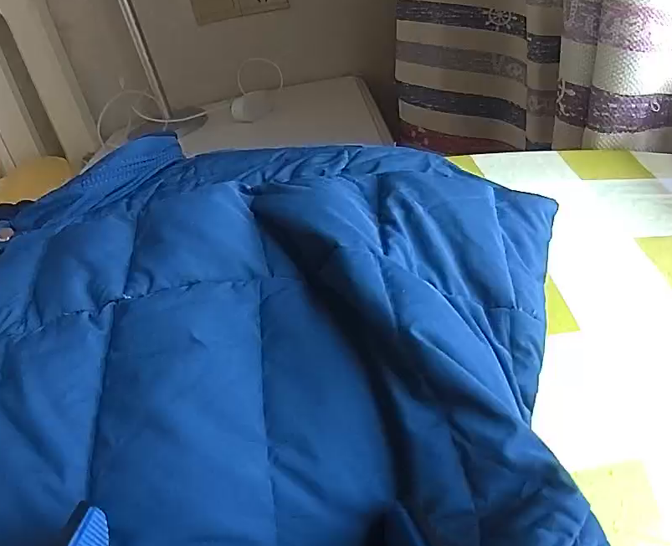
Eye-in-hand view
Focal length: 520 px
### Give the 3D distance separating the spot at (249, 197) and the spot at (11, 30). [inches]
35.5 inches

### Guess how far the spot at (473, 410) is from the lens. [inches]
4.6 inches

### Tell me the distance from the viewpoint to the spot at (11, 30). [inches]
30.2 inches

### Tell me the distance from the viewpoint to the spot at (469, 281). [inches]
6.2 inches

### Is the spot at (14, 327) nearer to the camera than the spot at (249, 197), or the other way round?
the spot at (14, 327)

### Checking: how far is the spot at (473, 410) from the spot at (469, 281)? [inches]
2.0 inches

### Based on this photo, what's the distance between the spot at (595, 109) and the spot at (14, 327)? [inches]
13.5 inches

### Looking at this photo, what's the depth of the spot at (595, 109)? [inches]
11.7 inches

